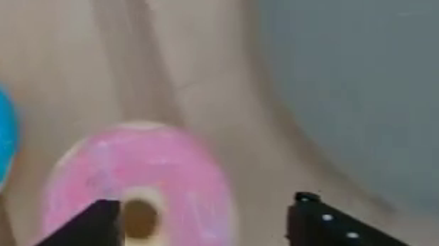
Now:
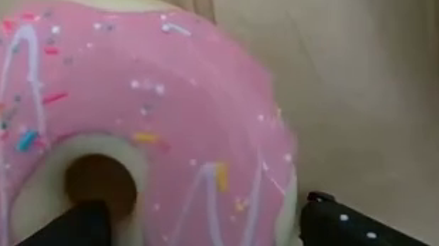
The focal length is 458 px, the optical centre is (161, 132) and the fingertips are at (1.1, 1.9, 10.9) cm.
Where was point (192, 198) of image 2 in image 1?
[185, 211]
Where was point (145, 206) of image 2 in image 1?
[163, 218]
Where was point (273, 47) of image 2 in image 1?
[213, 143]
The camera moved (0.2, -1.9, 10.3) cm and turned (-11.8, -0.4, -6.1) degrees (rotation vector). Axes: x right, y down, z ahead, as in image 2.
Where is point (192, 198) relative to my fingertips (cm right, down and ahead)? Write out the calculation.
Match in image 1: (185, 211)
Lens distortion: small
With the camera's turn undone = (185, 211) rotated by (11.8, 0.4, 6.1) degrees = (184, 118)
Parallax in y = 118 - 198 = -80 px
Pixels from centre = 118 - 132 = -14 px
Depth = (focal length * move down - pixels from centre * move ahead) / parallax = (458 * (-1.9) - (-14) * 10.3) / (-80) = (-870.2 - (-144.2)) / (-80) = -726 / (-80) = 9.1 cm
Right of the camera = (x - centre x) * depth / focal length = (192 - 161) * 9.1 / 458 = 0.6 cm
Down from the camera = (y - centre y) * depth / focal length = (198 - 132) * 9.1 / 458 = 1.3 cm
Offset = (right, down, depth) - fingertips = (0.6, 1.3, 9.1) - (1.1, 1.9, 10.9) = (-0.5, -0.6, -1.8) cm
Between the fingers? maybe
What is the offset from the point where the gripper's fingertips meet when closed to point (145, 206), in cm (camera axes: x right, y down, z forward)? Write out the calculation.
Match in image 1: (163, 218)
Lens distortion: small
With the camera's turn undone = (163, 218) rotated by (11.8, 0.4, 6.1) degrees = (162, 123)
Parallax in y = 123 - 206 = -83 px
Pixels from centre = 123 - 132 = -9 px
Depth = (focal length * move down - pixels from centre * move ahead) / parallax = (458 * (-1.9) - (-9) * 10.3) / (-83) = (-870.2 - (-92.7)) / (-83) = -777.5 / (-83) = 9.4 cm
Right of the camera = (x - centre x) * depth / focal length = (145 - 161) * 9.4 / 458 = -0.3 cm
Down from the camera = (y - centre y) * depth / focal length = (206 - 132) * 9.4 / 458 = 1.5 cm
Offset = (right, down, depth) - fingertips = (-0.3, 1.5, 9.4) - (1.1, 1.9, 10.9) = (-1.4, -0.4, -1.5) cm
Between the fingers? yes
